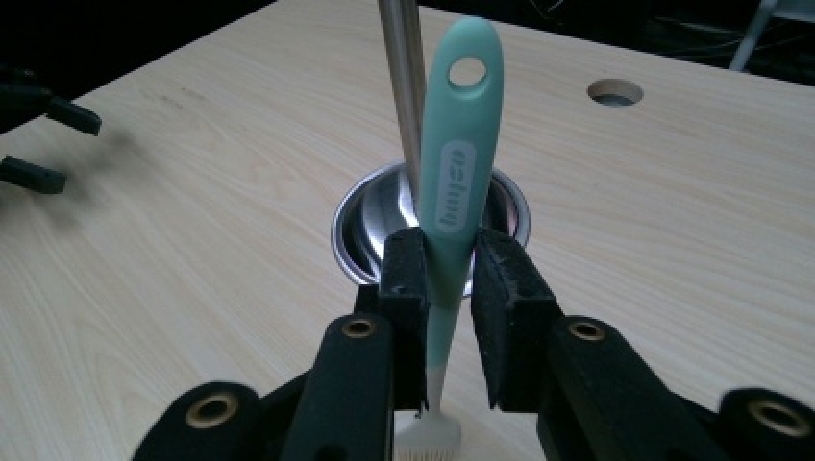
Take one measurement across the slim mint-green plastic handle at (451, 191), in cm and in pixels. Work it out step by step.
Real size ≈ 1.5 cm
Opposite edges: (419, 188), (484, 195)
Apparent size = √((484 − 419)² + (195 − 188)²) = 65 px
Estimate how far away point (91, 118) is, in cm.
39.3
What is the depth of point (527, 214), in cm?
30.1
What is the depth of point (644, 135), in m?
0.341
